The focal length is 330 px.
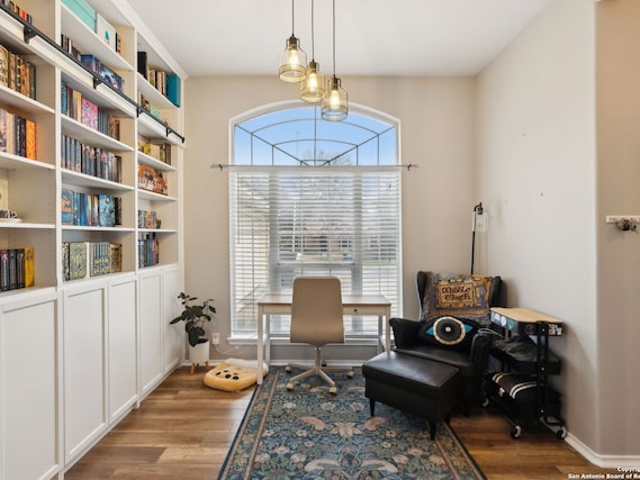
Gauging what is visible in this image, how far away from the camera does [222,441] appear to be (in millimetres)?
2177

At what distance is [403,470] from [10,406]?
6.65 ft

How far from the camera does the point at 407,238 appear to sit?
3547 millimetres

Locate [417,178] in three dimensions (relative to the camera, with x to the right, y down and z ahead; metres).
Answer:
(1.02, -0.65, 3.56)

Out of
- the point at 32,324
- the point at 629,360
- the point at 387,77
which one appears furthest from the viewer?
the point at 387,77

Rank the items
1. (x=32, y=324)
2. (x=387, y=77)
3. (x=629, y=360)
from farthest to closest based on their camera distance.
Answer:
(x=387, y=77) > (x=629, y=360) > (x=32, y=324)

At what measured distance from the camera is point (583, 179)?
84.6 inches

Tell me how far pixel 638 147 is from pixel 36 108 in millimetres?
3340

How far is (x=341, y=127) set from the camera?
3.67m

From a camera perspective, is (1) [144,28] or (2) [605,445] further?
(1) [144,28]

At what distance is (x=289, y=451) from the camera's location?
2085 mm

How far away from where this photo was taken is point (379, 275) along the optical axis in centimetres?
360

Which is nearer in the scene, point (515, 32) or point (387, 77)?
point (515, 32)

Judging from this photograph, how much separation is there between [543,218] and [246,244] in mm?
2627

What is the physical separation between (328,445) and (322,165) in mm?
2578

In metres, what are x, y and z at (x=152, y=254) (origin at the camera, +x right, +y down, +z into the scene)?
(-1.55, 0.14, 3.03)

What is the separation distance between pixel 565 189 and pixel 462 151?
1.39 m

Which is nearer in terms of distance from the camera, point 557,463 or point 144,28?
point 557,463

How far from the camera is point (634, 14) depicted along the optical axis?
2.05 m

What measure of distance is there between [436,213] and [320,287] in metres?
1.56

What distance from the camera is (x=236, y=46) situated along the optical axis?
290 cm

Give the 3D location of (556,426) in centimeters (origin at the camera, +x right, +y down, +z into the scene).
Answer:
(157, 125, 231)

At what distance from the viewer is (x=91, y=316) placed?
202 centimetres
